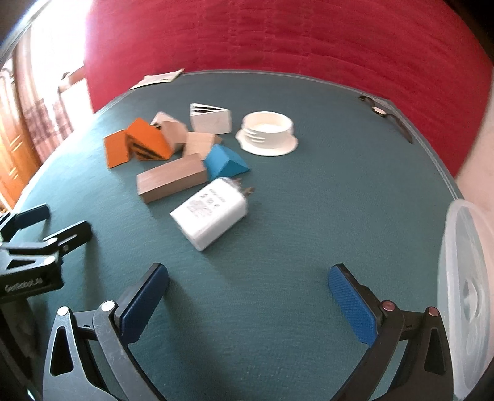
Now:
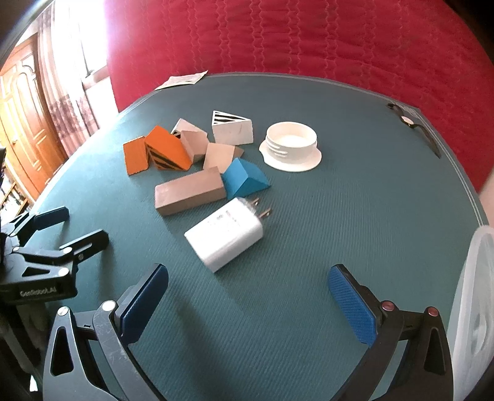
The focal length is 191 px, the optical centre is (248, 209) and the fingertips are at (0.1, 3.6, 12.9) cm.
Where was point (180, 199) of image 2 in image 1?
[163, 184]
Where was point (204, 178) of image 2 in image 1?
[186, 164]
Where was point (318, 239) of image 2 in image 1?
[299, 219]
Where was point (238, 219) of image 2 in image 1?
[222, 196]
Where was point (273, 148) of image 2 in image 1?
[250, 135]
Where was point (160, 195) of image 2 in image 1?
[143, 182]
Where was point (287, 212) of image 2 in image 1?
[268, 193]
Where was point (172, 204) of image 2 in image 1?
[155, 189]
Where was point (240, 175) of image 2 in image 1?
[220, 159]
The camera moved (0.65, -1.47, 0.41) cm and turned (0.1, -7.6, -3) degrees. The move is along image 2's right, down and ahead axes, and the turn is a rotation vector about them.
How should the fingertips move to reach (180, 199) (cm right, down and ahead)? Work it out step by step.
In image 1: (163, 184)
Lens distortion: too large to triangulate
Depth: about 14.4 cm
Right of the camera: about -5.3 cm
Down from the camera: about -0.8 cm
Offset = (right, down, depth) - fingertips = (-5.3, -0.8, 14.4) - (0.1, 3.6, 12.9) = (-5.4, -4.4, 1.5) cm
Between the fingers? no
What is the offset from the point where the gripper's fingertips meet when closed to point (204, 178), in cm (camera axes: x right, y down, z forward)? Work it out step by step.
In image 1: (186, 164)
Lens distortion: too large to triangulate
Depth: about 15.5 cm
Right of the camera = (x - centre x) * depth / focal length = (204 - 248) * 15.5 / 191 = -3.6 cm
Down from the camera = (y - centre y) * depth / focal length = (178 - 209) * 15.5 / 191 = -2.5 cm
Offset = (right, down, depth) - fingertips = (-3.6, -2.5, 15.5) - (0.1, 3.6, 12.9) = (-3.7, -6.1, 2.6) cm
Between the fingers? no
